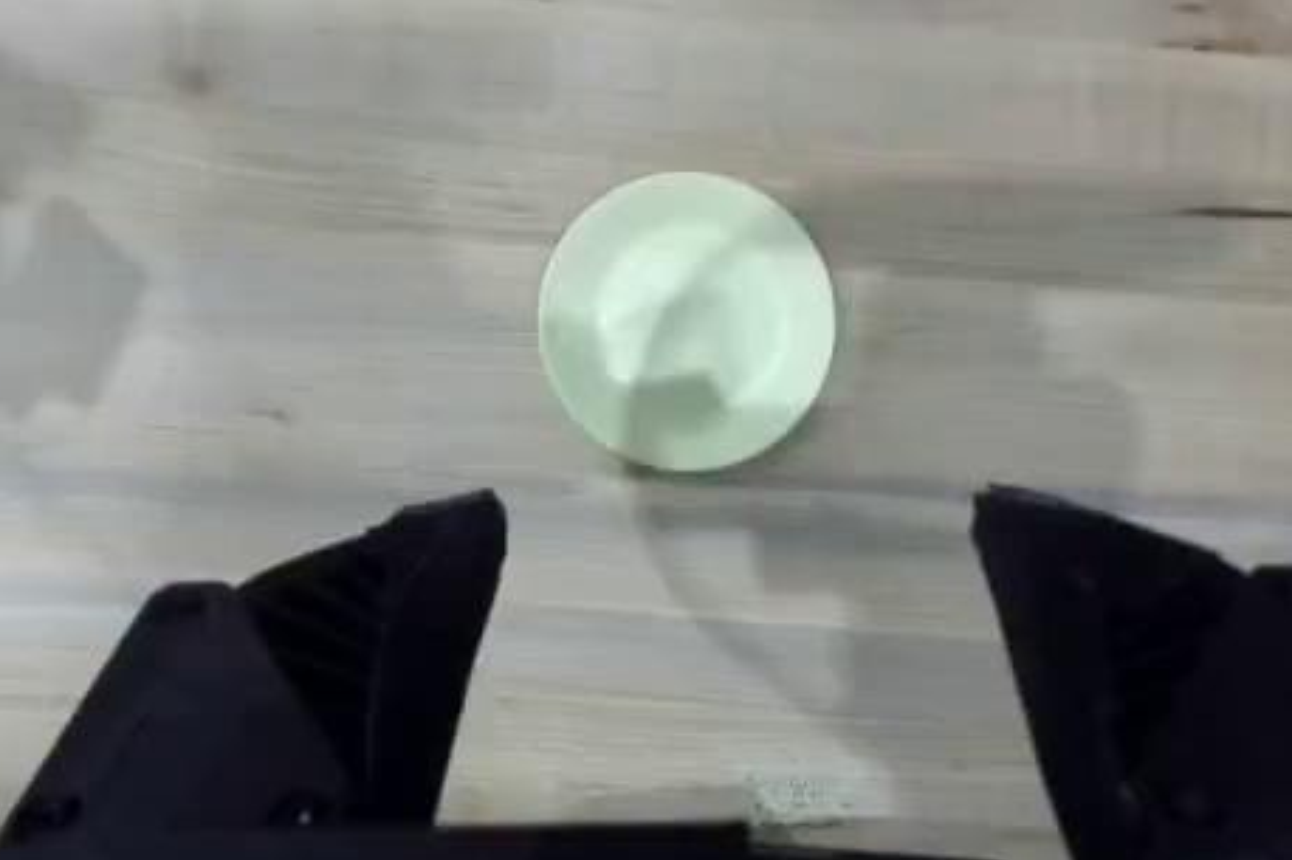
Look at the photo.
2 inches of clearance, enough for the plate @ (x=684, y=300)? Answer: No
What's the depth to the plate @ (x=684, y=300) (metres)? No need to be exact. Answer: About 0.40 metres
